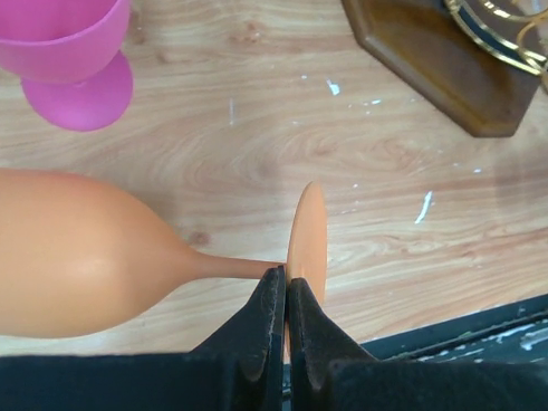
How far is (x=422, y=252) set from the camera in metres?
0.401

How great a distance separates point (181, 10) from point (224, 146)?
0.361ft

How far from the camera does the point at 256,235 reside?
0.357 metres

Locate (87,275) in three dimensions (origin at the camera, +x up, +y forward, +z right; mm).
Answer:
(-27, 172, -73)

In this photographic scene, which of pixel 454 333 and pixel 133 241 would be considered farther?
pixel 454 333

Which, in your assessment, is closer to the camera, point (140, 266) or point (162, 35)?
point (140, 266)

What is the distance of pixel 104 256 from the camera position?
174 mm

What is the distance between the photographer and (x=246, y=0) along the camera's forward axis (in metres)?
0.363

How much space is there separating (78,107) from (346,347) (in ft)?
0.985

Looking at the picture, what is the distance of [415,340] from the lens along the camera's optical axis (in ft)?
1.301

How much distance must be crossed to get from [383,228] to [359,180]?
4.9cm

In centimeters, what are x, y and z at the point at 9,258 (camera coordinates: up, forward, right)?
(-2.0, 16.9, -10.2)

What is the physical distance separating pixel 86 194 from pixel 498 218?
0.387 meters

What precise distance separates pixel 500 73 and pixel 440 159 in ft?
0.341

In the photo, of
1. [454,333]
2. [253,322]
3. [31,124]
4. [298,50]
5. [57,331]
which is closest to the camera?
[253,322]

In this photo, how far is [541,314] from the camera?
44.1 cm

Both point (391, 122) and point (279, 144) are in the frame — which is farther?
point (391, 122)

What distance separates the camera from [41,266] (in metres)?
0.169

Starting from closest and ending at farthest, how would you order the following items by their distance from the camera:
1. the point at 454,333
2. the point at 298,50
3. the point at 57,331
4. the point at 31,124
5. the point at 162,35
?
the point at 57,331, the point at 31,124, the point at 162,35, the point at 298,50, the point at 454,333

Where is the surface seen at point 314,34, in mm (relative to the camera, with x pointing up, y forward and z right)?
(146, 379, 35)

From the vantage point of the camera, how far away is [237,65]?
0.359 metres

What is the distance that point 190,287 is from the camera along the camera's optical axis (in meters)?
0.341

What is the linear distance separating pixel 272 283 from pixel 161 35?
10.92 inches
